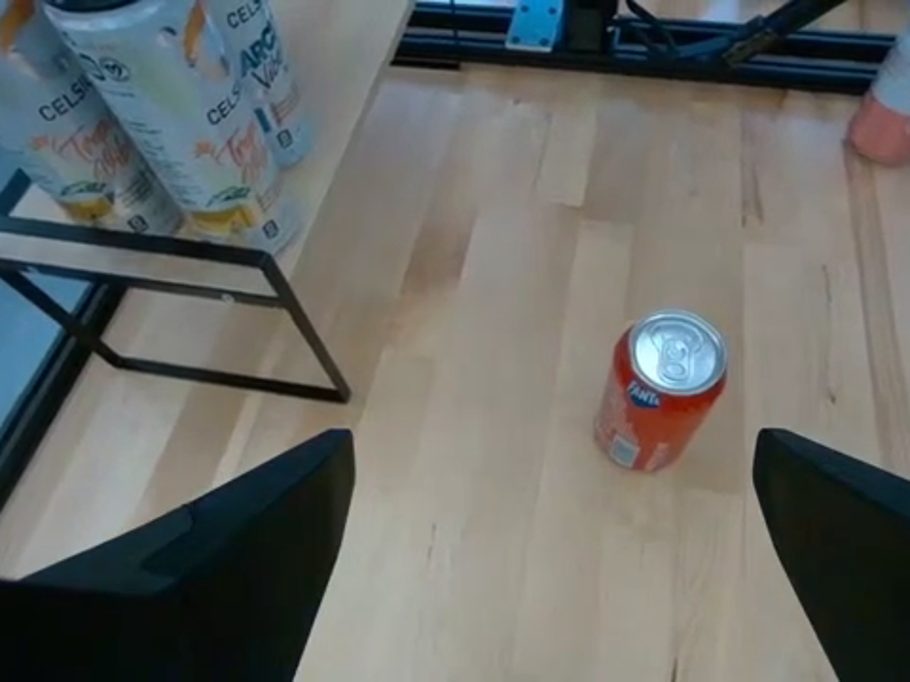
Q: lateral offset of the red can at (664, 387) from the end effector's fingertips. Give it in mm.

Around 83 millimeters right.

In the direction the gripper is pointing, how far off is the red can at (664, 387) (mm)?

The red can at (664, 387) is 210 millimeters ahead.

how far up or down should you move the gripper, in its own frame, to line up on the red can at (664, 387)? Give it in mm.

Move the gripper 79 millimeters down.

